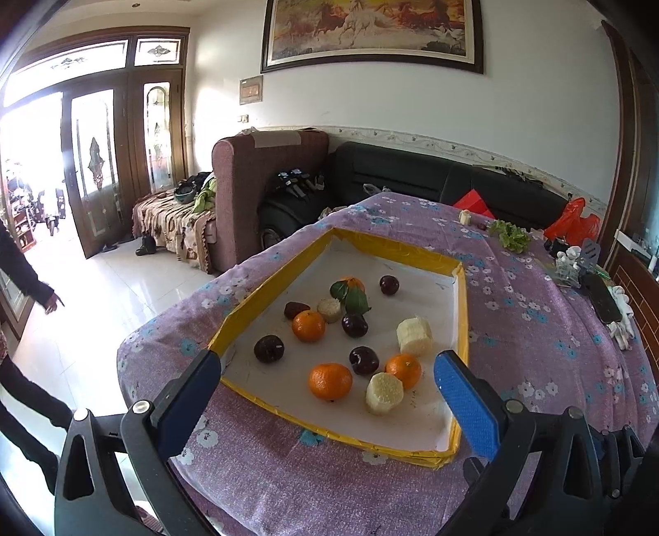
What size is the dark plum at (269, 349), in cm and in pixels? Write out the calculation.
Real span ≈ 2.6 cm
Edges: (263, 337), (275, 361)
Span in pixels = √((275 − 263)² + (361 − 337)²) = 27 px
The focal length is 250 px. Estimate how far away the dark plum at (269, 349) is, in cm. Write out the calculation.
Distance = focal length × real span / span in pixels = 250 × 2.6 / 27 = 24.1 cm
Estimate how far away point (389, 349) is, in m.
0.264
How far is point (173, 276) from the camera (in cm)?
162.7
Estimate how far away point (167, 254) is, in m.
1.890
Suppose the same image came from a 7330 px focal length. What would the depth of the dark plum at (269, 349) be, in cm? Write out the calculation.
Distance = focal length × real span / span in pixels = 7330 × 2.6 / 27 = 705.9 cm
